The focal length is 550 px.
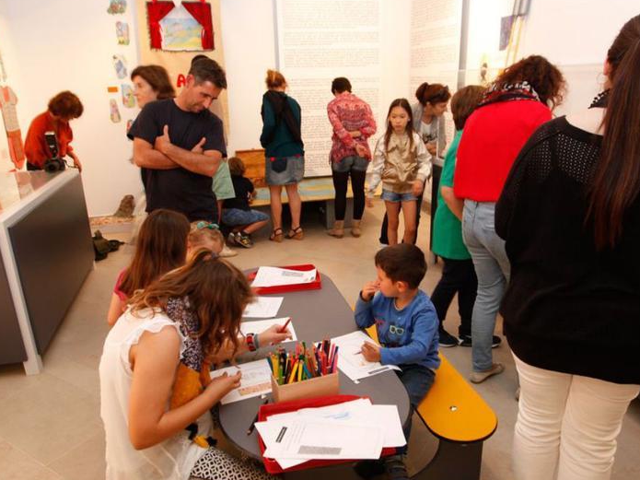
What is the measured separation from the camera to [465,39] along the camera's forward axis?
5680mm

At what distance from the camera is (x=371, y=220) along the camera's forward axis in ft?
20.3

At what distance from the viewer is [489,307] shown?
8.91ft

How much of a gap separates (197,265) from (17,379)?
207 cm

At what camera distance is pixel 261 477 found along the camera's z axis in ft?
5.61

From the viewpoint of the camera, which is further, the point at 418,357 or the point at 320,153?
the point at 320,153

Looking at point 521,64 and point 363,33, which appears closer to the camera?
point 521,64

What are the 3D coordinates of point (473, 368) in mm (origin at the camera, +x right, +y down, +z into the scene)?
(827, 690, 2906)

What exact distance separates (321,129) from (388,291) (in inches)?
197

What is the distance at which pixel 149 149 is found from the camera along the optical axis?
115 inches

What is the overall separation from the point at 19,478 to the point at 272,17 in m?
5.68

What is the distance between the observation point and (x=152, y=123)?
9.68 ft

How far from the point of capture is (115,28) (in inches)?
243

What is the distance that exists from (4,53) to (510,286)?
5.68 m

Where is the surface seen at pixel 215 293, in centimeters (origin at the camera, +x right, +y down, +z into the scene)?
(-30, 15, 155)

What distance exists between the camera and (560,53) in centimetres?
413

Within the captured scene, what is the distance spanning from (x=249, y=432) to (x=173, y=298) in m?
0.45

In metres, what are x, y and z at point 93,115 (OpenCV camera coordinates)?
(-2.58, -1.41, 6.31)

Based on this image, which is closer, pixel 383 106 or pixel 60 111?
pixel 60 111

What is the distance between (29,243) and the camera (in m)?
3.13

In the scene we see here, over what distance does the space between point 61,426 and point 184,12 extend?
5056 millimetres

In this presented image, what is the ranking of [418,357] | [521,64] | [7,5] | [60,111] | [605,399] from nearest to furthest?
[605,399] → [418,357] → [521,64] → [60,111] → [7,5]

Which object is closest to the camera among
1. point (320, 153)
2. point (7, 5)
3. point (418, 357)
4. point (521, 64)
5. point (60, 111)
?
point (418, 357)
